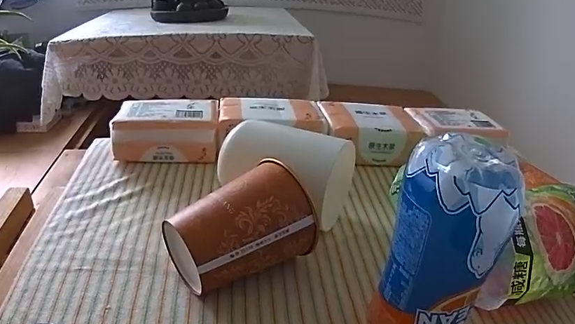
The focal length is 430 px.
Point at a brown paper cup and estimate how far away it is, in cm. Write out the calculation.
Position in the image: (251, 225)
Endpoints: (216, 189), (264, 269)
Size in the image = sqrt((264 - 216)**2 + (269 - 189)**2) = 93 px
Real size ~ 6.0 cm
Depth = focal length * real size / size in the image = 430 * 6.0 / 93 = 27.7 cm
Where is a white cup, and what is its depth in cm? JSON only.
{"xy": [317, 158], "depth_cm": 31.7}
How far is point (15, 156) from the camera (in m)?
1.132
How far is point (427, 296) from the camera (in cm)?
21.3
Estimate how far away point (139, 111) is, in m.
0.446
